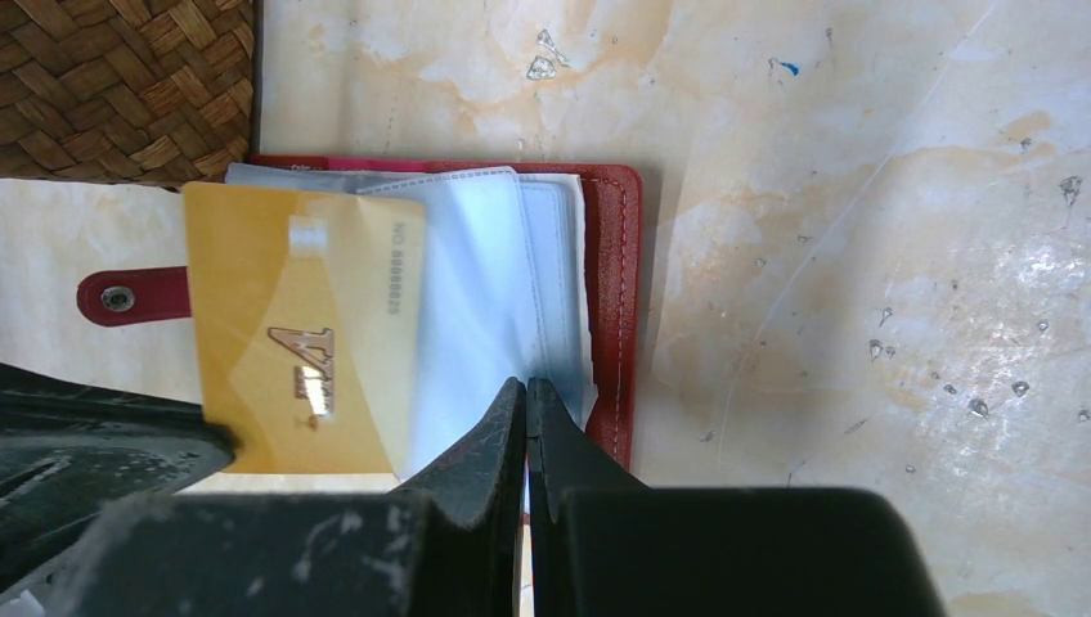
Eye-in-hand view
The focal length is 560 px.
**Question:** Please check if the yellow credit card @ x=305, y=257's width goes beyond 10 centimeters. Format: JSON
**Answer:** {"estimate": false}

